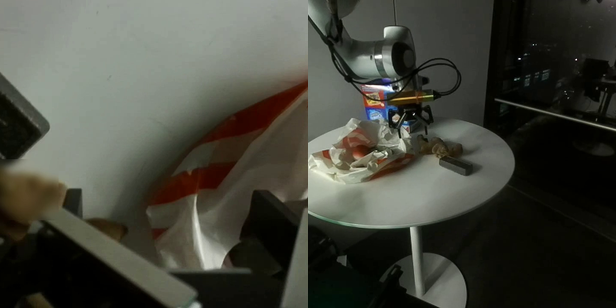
Measured in 3D, the distance from the point at (263,158) to the point at (85,40) is 6.5 inches.
Looking through the camera, the point at (85,40) is about 9.9 inches away.
Straight-line distance, the point at (125,84) to the point at (193,292): 8.4 inches.
The point at (169,110) sits 10.9 inches from the camera.
From the viewpoint of this photo, the point at (78,27) is 9.8 inches away.
